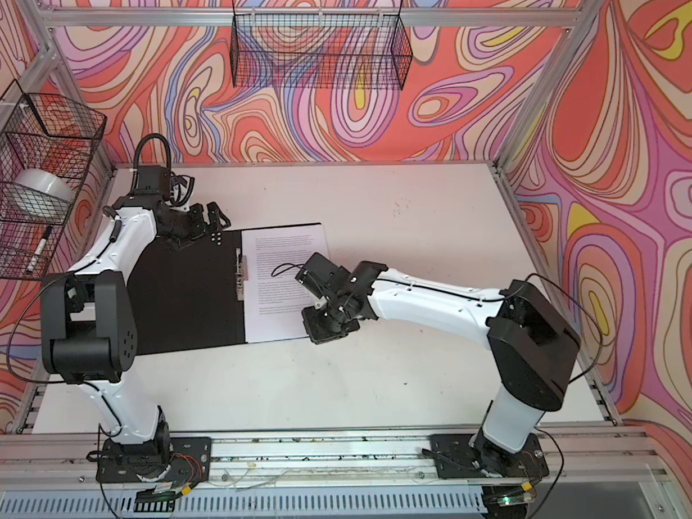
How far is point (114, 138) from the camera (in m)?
1.19
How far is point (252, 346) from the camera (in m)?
0.88
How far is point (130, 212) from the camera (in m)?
0.65
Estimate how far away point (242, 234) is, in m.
1.07
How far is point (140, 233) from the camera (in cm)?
62.7
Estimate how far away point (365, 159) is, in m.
1.28
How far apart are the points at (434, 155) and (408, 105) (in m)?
0.22
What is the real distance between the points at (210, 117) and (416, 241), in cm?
65.2
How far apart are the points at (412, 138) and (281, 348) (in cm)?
71.5
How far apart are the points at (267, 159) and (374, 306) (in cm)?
74.8
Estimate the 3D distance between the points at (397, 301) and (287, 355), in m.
0.39
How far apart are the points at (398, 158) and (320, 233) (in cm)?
39.2
